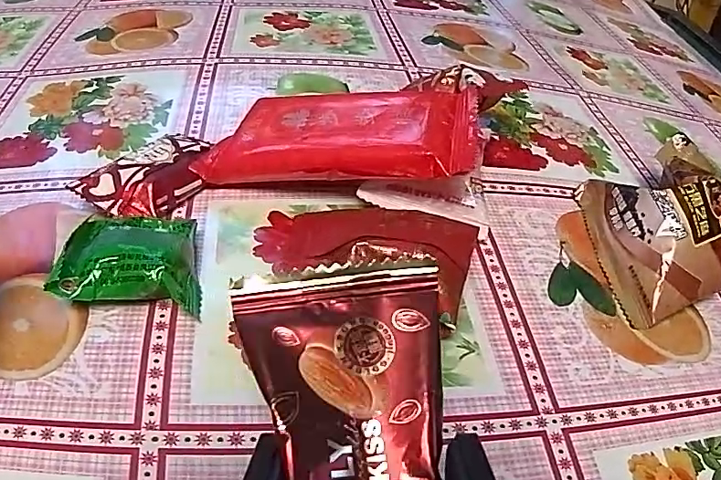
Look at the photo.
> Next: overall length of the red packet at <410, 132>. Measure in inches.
4.3
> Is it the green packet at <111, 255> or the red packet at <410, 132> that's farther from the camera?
red packet
